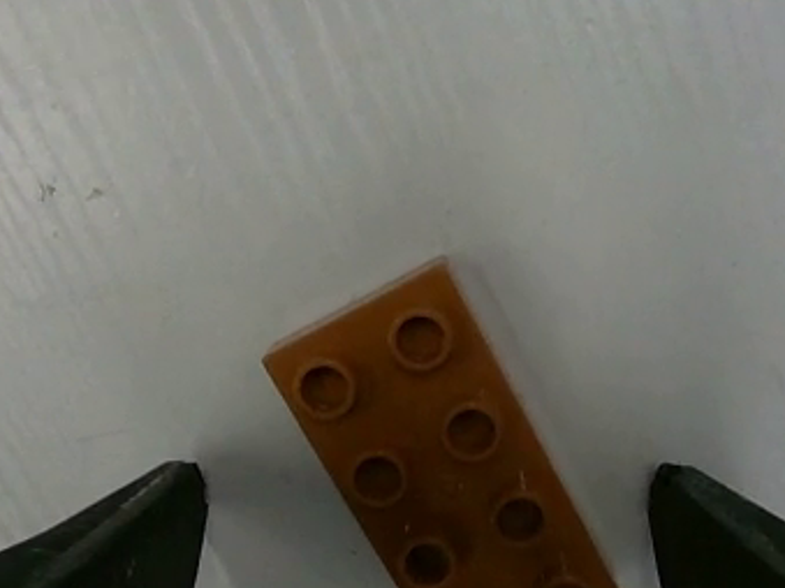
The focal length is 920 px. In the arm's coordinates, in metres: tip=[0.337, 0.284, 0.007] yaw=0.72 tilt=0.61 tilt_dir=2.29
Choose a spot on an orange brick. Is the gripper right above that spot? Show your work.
Orange brick: at (441, 498)
Where the gripper would land: (422, 482)
Offset right in the picture ≈ 0.003 m
Offset up in the picture ≈ 0.001 m
Picture right, in the arm's axes = (cos(yaw), sin(yaw)) = (cos(0.72), sin(0.72)) = (0.752, 0.659)
Picture up, in the arm's axes = (-sin(yaw), cos(yaw)) = (-0.659, 0.752)
Move = offset right × picture right + offset up × picture up = 0.003 × (0.752, 0.659) + 0.001 × (-0.659, 0.752) = (0.002, 0.003) m
Target = tip + move = (0.337, 0.284) + (0.002, 0.003) = (0.339, 0.287) m
Length of the move = √(0.002² + 0.003²) = 0.004 m
Lined up (within 0.02 m)? 0.004 < 0.02, so yes
